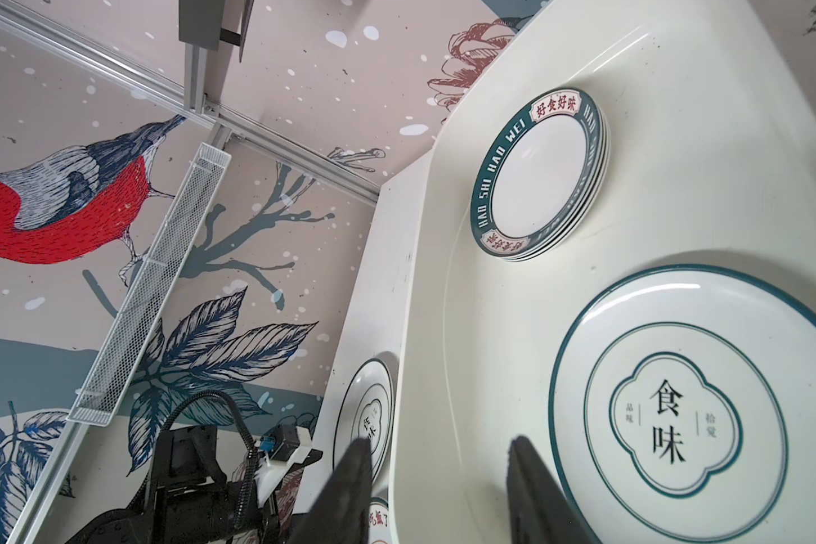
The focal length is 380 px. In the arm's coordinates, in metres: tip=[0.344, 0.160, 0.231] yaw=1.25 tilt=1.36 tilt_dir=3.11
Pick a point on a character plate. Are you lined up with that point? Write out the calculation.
Character plate: pixel (720, 419)
Spot straight below the gripper: (769, 525)
Gap right in the picture ~ -0.001 m
Gap up in the picture ~ 0.047 m
Picture right, in the arm's axes = (cos(yaw), sin(yaw)) = (cos(1.25), sin(1.25)) = (0.315, 0.949)
Picture up, in the arm's axes = (-sin(yaw), cos(yaw)) = (-0.949, 0.315)
Move = gap right * picture right + gap up * picture up = -0.001 * (0.315, 0.949) + 0.047 * (-0.949, 0.315) = (-0.045, 0.014) m
Target = tip + move = (0.344, 0.160) + (-0.045, 0.014) = (0.299, 0.174) m
Length of the move = sqrt((-0.045)**2 + 0.014**2) = 0.047 m
Lined up (within 0.02 m)? 0.047 >= 0.02, so no
